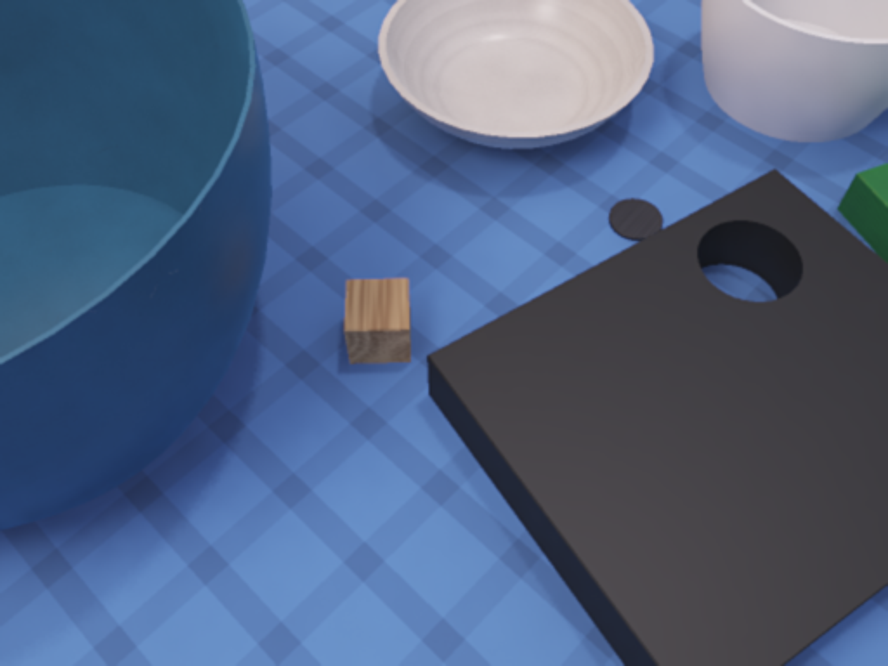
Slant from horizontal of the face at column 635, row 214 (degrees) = 0 degrees
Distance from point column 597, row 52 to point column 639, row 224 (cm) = 9.4 centimetres
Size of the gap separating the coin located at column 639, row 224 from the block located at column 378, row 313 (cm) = 8.9 centimetres
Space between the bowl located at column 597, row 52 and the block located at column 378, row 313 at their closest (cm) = 7.0 centimetres
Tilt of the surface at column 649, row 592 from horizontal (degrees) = 0 degrees
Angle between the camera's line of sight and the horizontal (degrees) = 56 degrees
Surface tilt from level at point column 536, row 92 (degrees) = 0 degrees
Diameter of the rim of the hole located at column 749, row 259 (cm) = 3.6 centimetres
